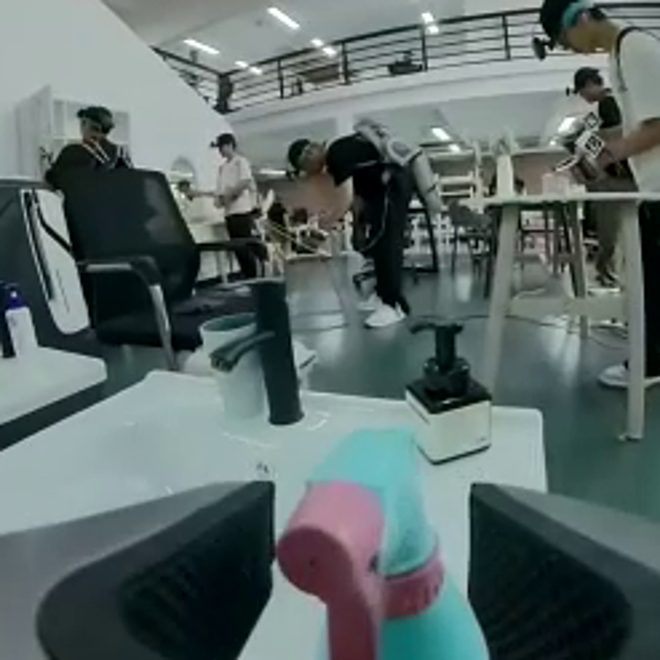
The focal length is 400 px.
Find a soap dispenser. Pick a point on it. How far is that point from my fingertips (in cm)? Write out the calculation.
Where the fingertips would meet: pixel (347, 484), depth ≈ 10.7 cm
Soap dispenser: pixel (455, 407), depth ≈ 37.1 cm
Forward = object depth - fingertip depth = 37.1 - 10.7 = 26.4 cm
Right of the fingertips ≈ 8.6 cm
Down from the fingertips ≈ 5.4 cm
Total distance = √(forward² + right² + down²) = √(26.4² + 8.6² + 5.4²) = 28.3 cm
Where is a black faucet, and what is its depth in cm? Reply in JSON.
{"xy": [271, 335], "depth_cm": 45.0}
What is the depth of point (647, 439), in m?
1.083
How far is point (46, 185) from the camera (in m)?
1.708
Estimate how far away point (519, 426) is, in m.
0.420
